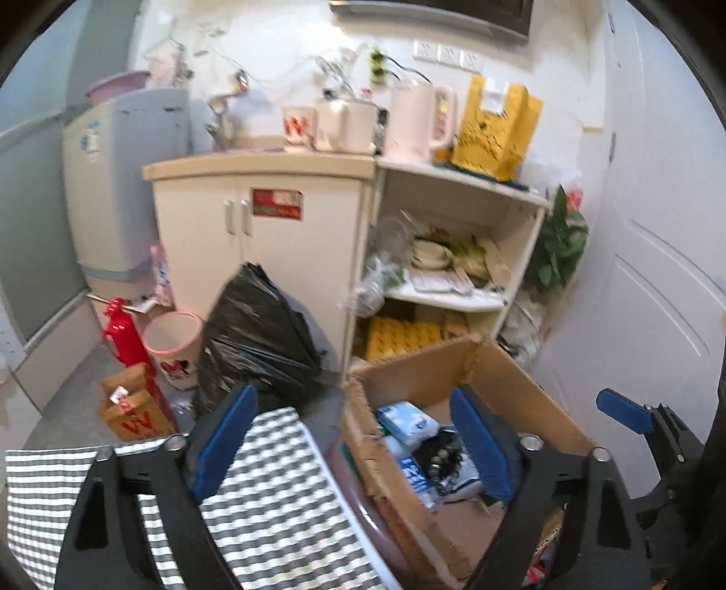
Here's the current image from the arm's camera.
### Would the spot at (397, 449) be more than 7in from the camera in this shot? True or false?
true

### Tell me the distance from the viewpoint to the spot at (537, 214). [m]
0.639m from the camera.

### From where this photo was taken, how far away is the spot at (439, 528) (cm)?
I'd say 16.7cm.

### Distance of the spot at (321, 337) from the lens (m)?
Maybe 0.912m.

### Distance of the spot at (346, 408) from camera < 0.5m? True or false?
true

